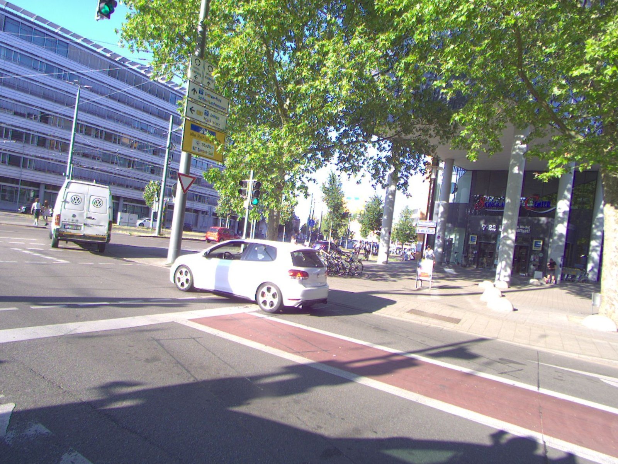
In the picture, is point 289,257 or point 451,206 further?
point 451,206

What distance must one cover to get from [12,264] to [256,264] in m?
6.59

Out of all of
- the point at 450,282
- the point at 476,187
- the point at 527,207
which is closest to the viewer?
the point at 450,282

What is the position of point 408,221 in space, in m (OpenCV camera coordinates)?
(13.62, -1.33, 53.05)

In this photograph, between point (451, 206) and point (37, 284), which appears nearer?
point (37, 284)

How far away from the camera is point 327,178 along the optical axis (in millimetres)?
38816

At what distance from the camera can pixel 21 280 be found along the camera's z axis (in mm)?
7716

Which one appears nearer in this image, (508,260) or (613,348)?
(613,348)

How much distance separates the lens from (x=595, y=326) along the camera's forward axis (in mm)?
10542

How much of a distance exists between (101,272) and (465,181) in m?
37.7

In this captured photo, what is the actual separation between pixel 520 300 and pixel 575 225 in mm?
22588

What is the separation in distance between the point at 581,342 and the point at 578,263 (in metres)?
30.7

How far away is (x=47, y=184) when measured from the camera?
5387cm

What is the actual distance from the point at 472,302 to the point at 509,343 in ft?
20.7

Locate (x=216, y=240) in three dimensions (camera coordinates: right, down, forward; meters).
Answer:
(-7.90, 0.67, 32.22)

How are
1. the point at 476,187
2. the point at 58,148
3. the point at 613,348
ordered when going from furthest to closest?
1. the point at 58,148
2. the point at 476,187
3. the point at 613,348

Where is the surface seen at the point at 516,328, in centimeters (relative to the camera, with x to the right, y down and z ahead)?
(498, 224, 925)

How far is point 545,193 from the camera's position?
44119mm

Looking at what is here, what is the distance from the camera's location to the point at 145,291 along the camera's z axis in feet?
27.8

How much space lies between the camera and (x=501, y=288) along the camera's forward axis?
21280 mm

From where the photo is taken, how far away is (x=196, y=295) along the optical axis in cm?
892

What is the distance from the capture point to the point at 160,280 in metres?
10.5

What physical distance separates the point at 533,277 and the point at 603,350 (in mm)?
25012
